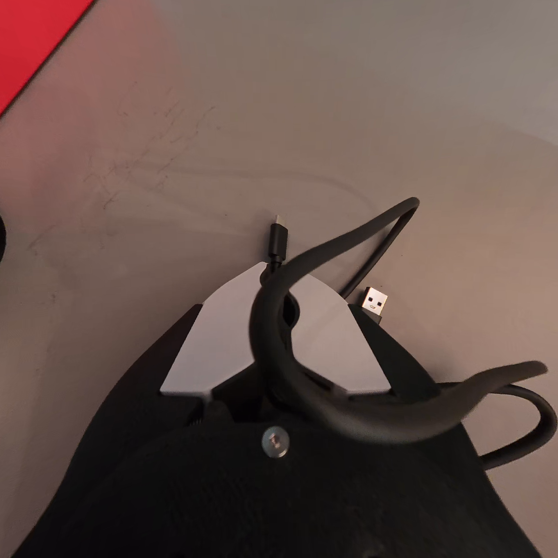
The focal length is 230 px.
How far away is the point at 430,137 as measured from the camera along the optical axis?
0.149 m

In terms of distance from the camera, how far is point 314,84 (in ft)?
0.554

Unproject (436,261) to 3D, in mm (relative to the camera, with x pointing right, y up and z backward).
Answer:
(91, 10, -135)

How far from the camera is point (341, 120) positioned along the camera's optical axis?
0.160 metres

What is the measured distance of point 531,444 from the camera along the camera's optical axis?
10.9cm

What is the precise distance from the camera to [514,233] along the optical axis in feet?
0.431

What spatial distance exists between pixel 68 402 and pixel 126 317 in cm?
6.5

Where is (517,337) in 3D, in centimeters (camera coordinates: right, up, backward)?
(12.4, -3.0, -12.2)

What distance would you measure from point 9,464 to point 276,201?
242 millimetres

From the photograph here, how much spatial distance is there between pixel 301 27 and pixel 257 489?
0.270 metres

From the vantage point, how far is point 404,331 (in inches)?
5.15

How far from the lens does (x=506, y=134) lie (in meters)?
0.142

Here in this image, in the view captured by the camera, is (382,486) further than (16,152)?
No

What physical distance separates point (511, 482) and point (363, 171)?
0.180 metres

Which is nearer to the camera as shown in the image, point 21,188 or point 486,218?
point 486,218

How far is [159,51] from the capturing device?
0.197 metres

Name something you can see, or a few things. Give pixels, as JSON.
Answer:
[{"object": "cable", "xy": [347, 238]}]

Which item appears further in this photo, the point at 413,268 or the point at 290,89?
the point at 290,89
